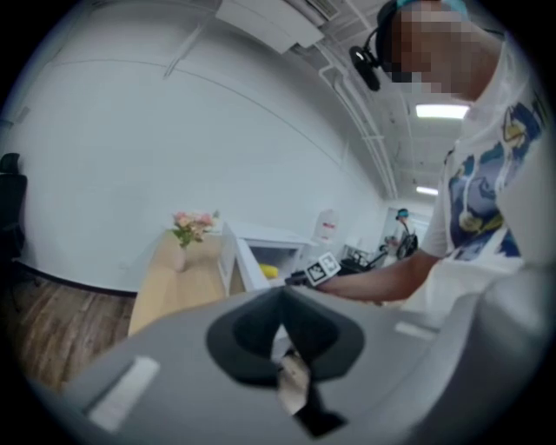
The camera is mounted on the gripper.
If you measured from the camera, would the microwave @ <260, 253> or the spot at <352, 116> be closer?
The microwave @ <260, 253>, by the look of it.
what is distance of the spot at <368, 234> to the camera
The spot at <368, 234> sits about 418.9 centimetres away.
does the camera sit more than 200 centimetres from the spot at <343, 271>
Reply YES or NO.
NO
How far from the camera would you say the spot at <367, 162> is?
I'd estimate 291.8 centimetres.
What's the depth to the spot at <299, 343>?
I'd say 7.9 centimetres.
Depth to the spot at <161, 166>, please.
73.5 centimetres or so.
